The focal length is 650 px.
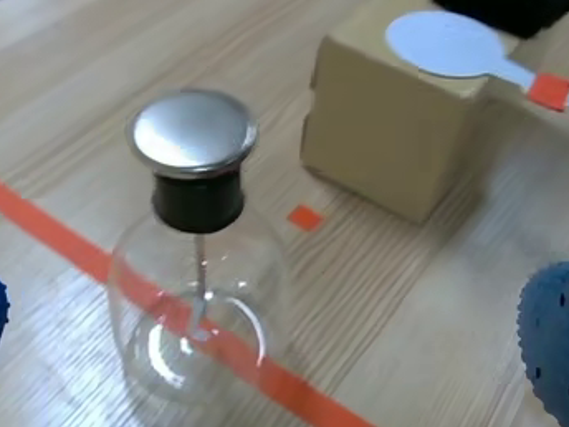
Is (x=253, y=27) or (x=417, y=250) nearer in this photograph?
(x=417, y=250)

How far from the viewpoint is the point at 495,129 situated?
1.729 feet

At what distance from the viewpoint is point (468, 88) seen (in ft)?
1.250

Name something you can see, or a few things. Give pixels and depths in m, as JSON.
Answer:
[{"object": "flask", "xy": [194, 302], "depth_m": 0.294}]

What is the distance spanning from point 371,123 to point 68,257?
8.19 inches

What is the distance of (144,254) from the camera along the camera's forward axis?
0.947ft

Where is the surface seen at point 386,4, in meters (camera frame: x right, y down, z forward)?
(0.064, -0.134, 0.437)

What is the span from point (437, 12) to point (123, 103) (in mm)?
240

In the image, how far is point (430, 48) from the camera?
1.326ft

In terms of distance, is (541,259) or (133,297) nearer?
(133,297)

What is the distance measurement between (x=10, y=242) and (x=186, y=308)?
17.0 cm

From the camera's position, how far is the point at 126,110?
50.5 cm

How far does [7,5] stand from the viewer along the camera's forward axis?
602 millimetres

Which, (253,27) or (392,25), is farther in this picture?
(253,27)

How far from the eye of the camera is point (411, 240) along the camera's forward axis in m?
0.436

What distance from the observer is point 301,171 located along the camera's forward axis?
474mm

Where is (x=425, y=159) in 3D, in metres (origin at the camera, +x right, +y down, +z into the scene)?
(0.085, -0.032, 0.412)

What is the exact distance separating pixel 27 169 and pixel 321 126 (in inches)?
8.18
